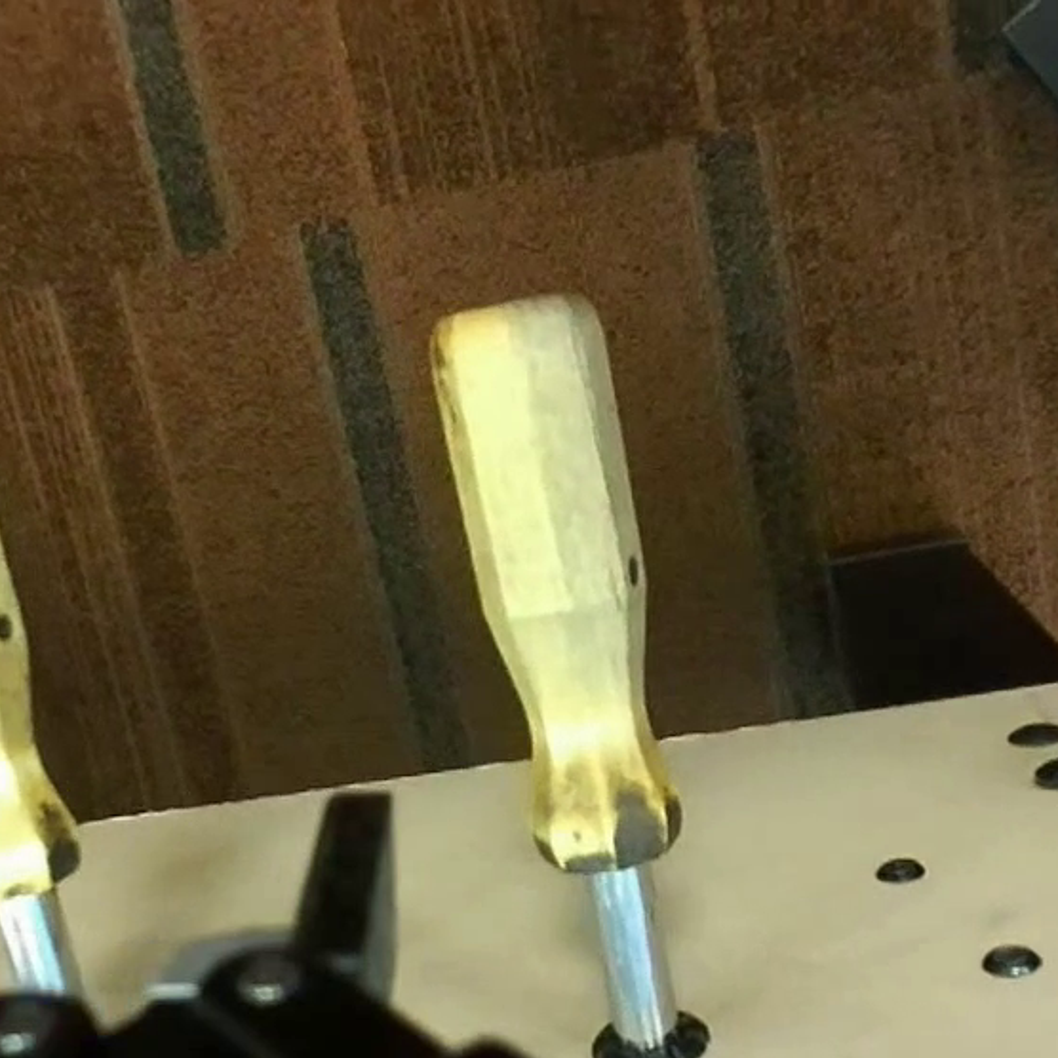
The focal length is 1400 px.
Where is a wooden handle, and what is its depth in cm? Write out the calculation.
Location: (522, 368)
Edge pixels: (508, 302), (618, 868)
Apparent span = √((618 - 508)² + (868 - 302)²) = 577 px
Real span ≈ 12.5 cm
Distance = focal length · real span / apparent span = 1400 · 12.5 / 577 = 30.3 cm
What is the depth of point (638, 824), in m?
0.312
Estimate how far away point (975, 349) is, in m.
1.064
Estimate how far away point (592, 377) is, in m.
0.286
